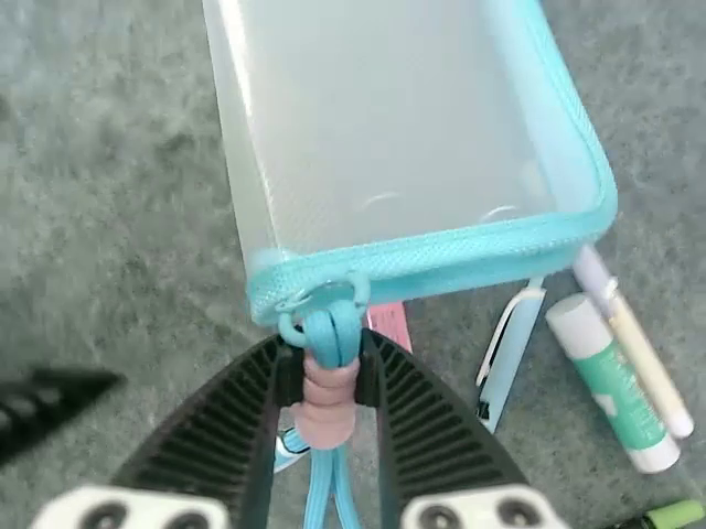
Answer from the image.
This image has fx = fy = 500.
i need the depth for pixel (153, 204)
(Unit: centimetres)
21.2cm.

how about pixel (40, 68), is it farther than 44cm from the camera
No.

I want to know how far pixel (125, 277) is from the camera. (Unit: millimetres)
210mm.

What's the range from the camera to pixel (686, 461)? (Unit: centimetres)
23.5cm.

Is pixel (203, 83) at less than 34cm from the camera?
Yes.

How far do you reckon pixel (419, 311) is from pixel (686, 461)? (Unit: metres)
0.147m.

